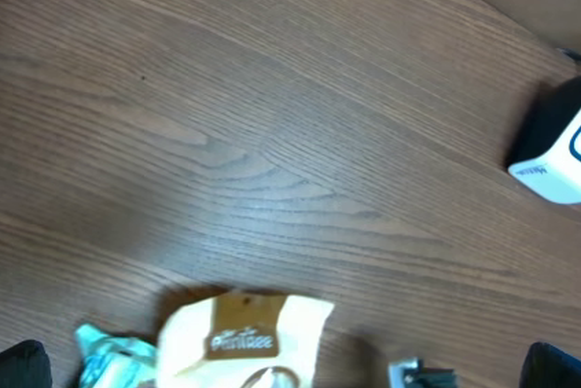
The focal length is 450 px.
**Sideways, where's the snack pouch compared to the fingertips?**
The left/right displacement of the snack pouch relative to the tool tip is 3.2 centimetres left.

**Work out how far the snack pouch is from the camera's viewpoint.**
Relative to the camera, the snack pouch sits at a depth of 39.0 centimetres.

